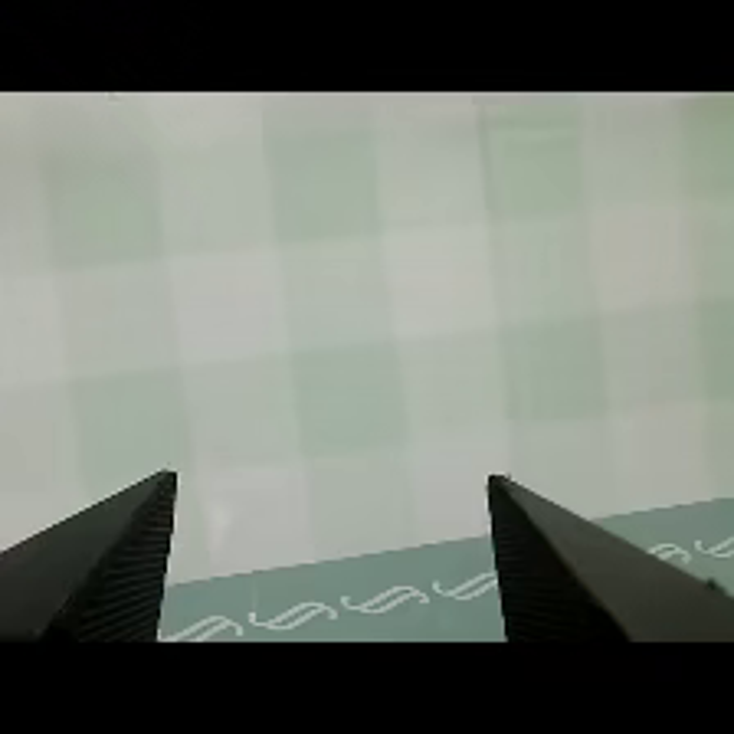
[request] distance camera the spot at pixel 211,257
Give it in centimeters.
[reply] About 27.8 cm
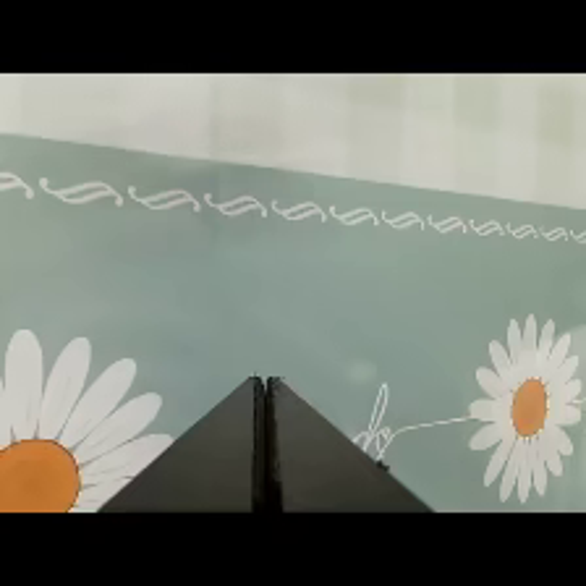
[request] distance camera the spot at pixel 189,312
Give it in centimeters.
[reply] About 27.4 cm
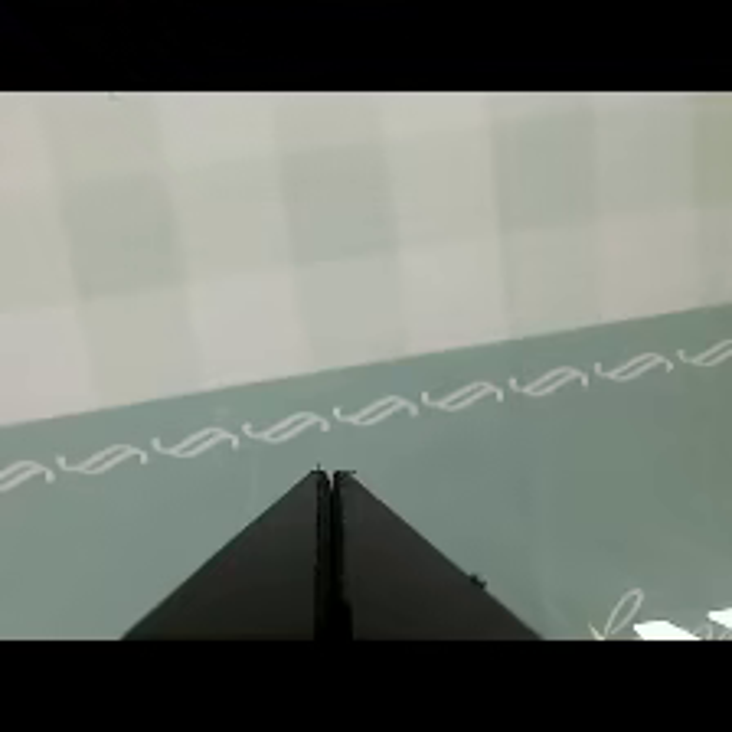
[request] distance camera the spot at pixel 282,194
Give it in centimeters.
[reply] About 28.5 cm
